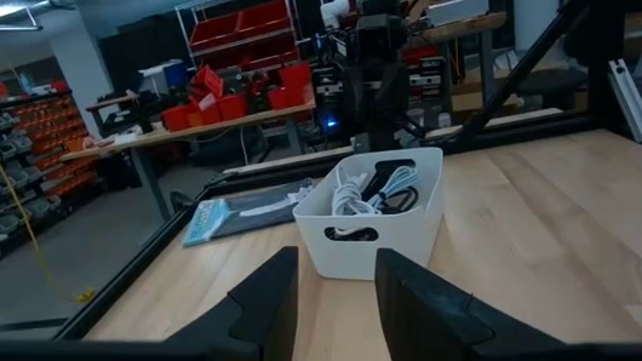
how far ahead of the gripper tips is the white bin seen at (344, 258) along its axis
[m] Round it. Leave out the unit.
0.27
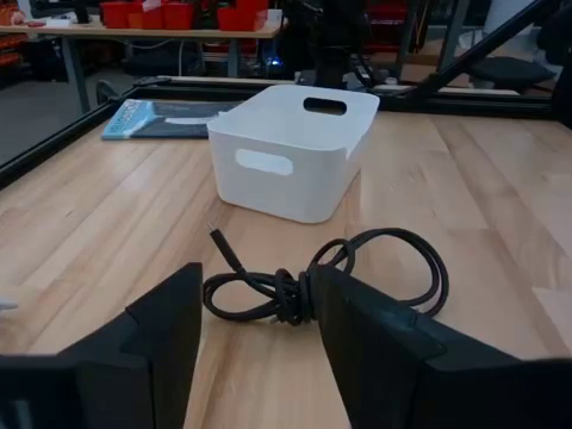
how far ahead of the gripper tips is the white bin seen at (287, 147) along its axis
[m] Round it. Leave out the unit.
0.26
